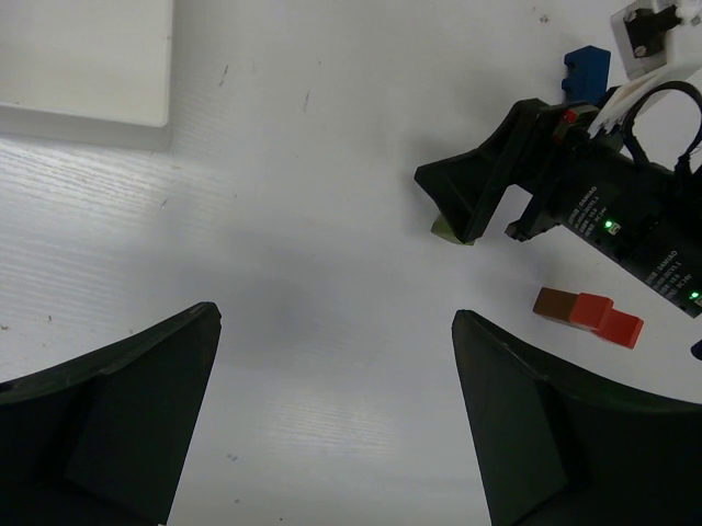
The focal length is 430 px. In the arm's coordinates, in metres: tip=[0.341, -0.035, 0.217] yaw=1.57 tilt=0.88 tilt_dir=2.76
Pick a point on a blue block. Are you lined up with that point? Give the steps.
Blue block: at (588, 63)
Spot straight below the gripper: (238, 266)
Gap right in the image: about 0.331 m
Gap up in the image: about 0.192 m
Image right, in the arm's axes = (cos(yaw), sin(yaw)) = (cos(1.57), sin(1.57)) = (0.001, 1.000)
Image up, in the arm's axes = (-sin(yaw), cos(yaw)) = (-1.000, 0.001)
Move = gap right * image right + gap up * image up = 0.331 * (0.001, 1.000) + 0.192 * (-1.000, 0.001) = (-0.192, 0.331) m
Goal = tip + move = (0.341, -0.035) + (-0.192, 0.331) = (0.149, 0.296) m
Distance to move = sqrt((-0.192)^2 + 0.331^2) = 0.383 m
Lined up (within 0.02 m)? 0.383 >= 0.02, so no
